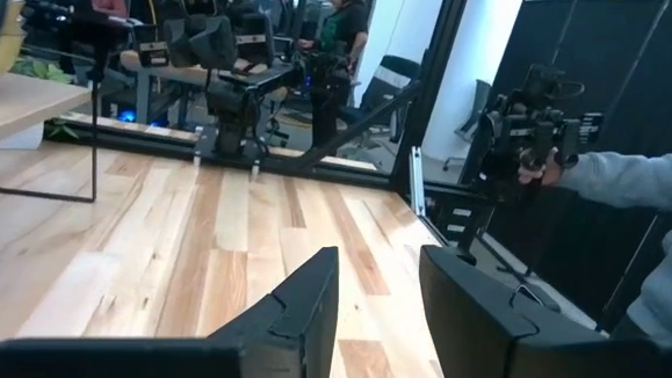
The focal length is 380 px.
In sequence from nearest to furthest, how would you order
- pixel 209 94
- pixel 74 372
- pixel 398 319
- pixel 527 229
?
pixel 74 372, pixel 398 319, pixel 209 94, pixel 527 229

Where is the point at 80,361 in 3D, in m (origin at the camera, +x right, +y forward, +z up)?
(-0.024, 0.036, -0.016)

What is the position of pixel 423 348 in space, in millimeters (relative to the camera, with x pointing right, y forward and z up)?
(93, 391, -170)

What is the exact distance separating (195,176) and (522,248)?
2.668 m

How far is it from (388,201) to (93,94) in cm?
53.3

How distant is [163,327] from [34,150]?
0.478 m

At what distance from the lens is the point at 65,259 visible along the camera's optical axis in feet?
1.304

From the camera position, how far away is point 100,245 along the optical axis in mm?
431

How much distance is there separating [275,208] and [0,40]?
15.17 inches

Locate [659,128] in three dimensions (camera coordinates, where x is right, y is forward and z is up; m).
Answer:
(1.626, 1.822, 0.307)

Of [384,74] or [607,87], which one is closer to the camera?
[607,87]

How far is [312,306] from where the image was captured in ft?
0.224

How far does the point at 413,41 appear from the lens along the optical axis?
13.754ft

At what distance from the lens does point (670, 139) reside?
5.808 ft

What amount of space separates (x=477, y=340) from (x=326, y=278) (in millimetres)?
33

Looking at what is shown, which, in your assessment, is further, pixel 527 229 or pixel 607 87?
pixel 527 229

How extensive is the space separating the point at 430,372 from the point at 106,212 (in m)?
0.444

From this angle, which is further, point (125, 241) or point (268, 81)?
point (268, 81)

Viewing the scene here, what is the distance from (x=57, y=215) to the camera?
46.9cm

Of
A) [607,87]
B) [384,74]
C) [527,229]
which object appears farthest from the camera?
[384,74]

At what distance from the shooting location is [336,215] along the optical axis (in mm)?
659

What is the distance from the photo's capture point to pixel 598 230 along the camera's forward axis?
2.170 meters

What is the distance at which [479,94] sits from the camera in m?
4.402
